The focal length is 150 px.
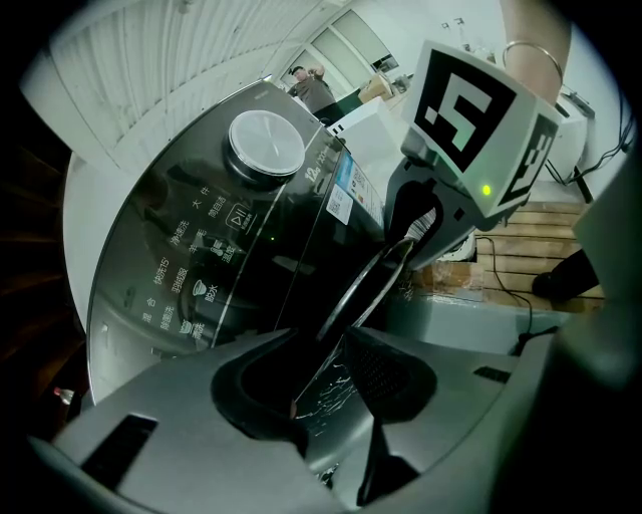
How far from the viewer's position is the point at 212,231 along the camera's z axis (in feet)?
0.291

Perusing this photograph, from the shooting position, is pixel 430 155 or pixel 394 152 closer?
pixel 430 155

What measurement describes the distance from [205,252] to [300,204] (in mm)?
88

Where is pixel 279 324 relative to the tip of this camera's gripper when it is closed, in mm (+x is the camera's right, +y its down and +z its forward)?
(-43, 5, 8)

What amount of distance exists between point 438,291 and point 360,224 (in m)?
0.743

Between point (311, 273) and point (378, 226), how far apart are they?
14.4cm

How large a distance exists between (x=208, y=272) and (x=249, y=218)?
0.048 metres

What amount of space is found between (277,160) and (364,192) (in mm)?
145

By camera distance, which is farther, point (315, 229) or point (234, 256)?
point (315, 229)

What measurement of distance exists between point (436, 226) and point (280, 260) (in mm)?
148

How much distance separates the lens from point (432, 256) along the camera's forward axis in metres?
0.133

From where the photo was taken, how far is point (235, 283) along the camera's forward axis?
0.098 metres

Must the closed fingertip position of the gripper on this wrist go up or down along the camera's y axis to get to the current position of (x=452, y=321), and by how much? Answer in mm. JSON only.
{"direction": "down", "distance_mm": 266}

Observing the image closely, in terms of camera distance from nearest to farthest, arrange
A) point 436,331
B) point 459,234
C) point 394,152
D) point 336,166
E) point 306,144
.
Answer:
point 459,234 → point 306,144 → point 336,166 → point 436,331 → point 394,152

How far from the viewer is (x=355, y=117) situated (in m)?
1.449

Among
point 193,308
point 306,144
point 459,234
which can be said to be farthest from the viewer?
point 306,144

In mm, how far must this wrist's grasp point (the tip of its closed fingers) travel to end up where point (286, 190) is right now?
118

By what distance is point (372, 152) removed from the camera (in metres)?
1.758

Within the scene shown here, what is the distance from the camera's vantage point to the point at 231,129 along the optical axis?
8.0cm

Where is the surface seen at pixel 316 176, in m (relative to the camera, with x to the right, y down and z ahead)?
(-0.005, -0.083, 0.150)

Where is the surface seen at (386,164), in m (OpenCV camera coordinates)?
(0.926, -1.284, 1.861)

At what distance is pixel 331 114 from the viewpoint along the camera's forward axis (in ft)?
5.629

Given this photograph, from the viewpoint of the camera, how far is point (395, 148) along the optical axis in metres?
1.612

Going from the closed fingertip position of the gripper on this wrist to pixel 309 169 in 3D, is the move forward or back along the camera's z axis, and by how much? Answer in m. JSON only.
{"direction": "forward", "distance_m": 0.034}

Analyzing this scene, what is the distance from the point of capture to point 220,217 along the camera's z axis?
0.302 feet

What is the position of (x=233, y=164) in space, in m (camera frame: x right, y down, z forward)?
(-0.065, -0.067, 0.093)
